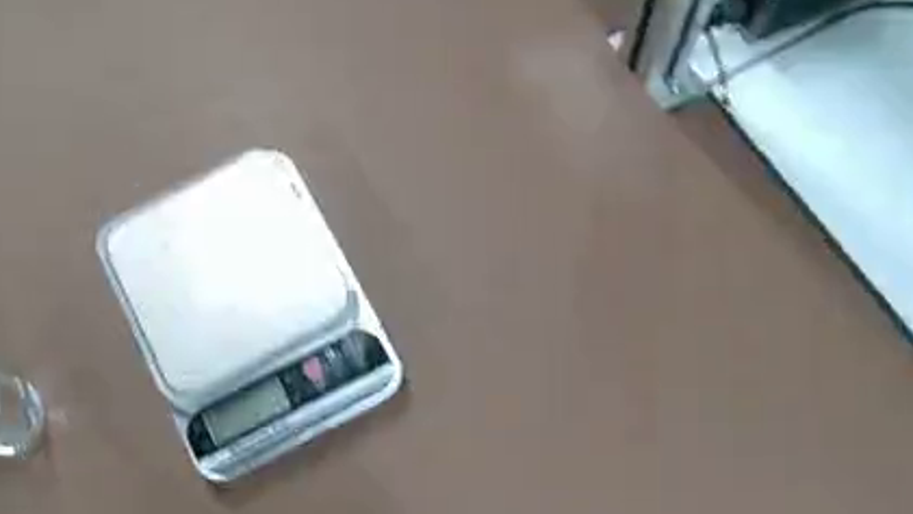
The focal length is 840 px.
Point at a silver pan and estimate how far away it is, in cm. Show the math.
Pixel: (246, 309)
Endpoints: (183, 188), (311, 439)
Apparent size = sqrt((311 - 183)**2 + (439 - 188)**2) = 282 px
True size ~ 19.8 cm
Distance from the camera = focal length * true size / apparent size = 840 * 19.8 / 282 = 59.0 cm
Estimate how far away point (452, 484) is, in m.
0.536
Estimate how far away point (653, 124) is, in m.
0.617
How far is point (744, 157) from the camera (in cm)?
60.2
